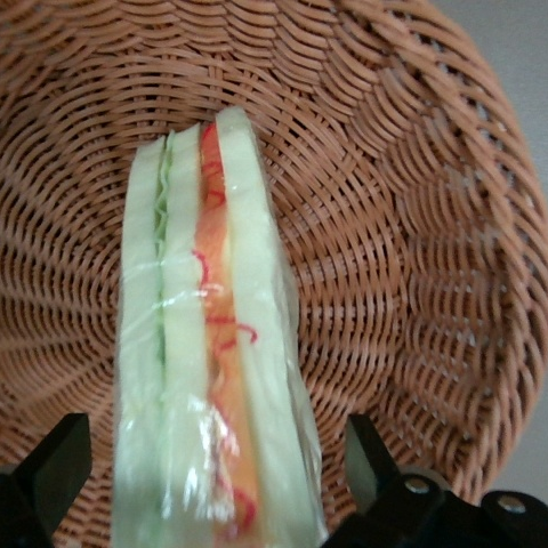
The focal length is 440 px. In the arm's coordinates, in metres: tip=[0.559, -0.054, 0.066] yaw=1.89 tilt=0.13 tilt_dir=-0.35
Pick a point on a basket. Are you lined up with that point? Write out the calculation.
Basket: at (24, 103)
Going straight down, the gripper lands at: (238, 354)
Error right in the image ~ -0.089 m
Error up in the image ~ 0.118 m
Image right, in the arm's axes = (cos(yaw), sin(yaw)) = (cos(1.89), sin(1.89)) = (-0.314, 0.949)
Image up, in the arm's axes = (-sin(yaw), cos(yaw)) = (-0.949, -0.314)
Move = error right * image right + error up * image up = -0.089 * (-0.314, 0.949) + 0.118 * (-0.949, -0.314) = (-0.084, -0.122) m
New position = tip + move = (0.559, -0.054) + (-0.084, -0.122) = (0.475, -0.176) m
Length of the move = sqrt((-0.084)**2 + (-0.122)**2) = 0.148 m
Lined up (within 0.02 m)? 0.148 >= 0.02, so no
